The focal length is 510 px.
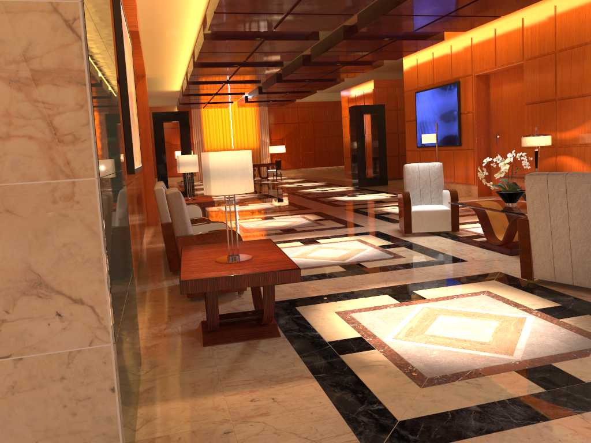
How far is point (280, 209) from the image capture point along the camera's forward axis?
436 inches

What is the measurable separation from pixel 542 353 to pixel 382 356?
0.91 metres

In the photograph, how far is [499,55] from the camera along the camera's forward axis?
10.1 m

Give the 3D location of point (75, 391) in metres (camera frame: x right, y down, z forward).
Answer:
(-0.78, 0.68, 1.82)

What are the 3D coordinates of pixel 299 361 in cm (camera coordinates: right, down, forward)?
(2, 96, 305)

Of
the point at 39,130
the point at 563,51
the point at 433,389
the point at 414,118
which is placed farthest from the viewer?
the point at 414,118

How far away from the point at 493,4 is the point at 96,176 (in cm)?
762

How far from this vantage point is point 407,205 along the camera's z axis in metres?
6.88

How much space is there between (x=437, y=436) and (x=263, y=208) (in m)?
9.32

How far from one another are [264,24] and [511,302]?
6000mm

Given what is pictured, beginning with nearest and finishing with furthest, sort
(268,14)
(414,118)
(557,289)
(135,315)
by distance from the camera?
(135,315), (557,289), (268,14), (414,118)

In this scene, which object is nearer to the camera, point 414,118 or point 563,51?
point 563,51

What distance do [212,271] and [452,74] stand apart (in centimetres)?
1013

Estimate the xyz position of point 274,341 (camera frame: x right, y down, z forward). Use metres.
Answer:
(-0.14, 0.93, 3.39)

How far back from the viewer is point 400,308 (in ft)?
12.8

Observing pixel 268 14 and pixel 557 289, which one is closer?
pixel 557 289

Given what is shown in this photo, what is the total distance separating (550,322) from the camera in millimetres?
3458

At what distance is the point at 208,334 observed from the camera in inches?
137

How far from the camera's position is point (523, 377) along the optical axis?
268 centimetres

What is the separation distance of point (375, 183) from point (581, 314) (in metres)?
12.3

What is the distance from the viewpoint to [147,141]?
368 inches

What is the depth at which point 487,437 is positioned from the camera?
2.16m

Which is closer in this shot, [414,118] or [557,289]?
[557,289]
